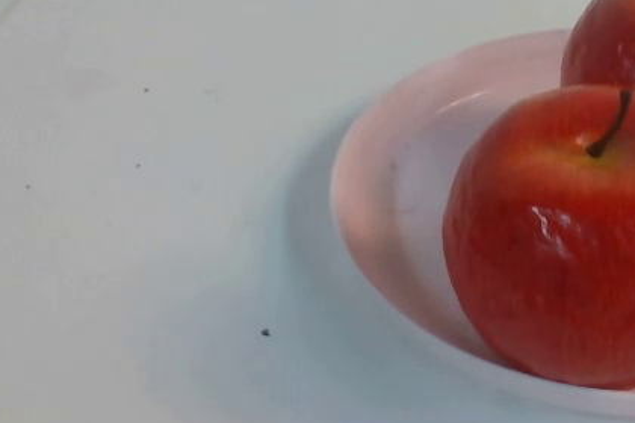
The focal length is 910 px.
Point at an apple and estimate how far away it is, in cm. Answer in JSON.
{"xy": [600, 218], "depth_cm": 21.3}
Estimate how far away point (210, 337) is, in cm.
28.5
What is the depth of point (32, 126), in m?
0.371
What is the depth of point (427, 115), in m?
0.356
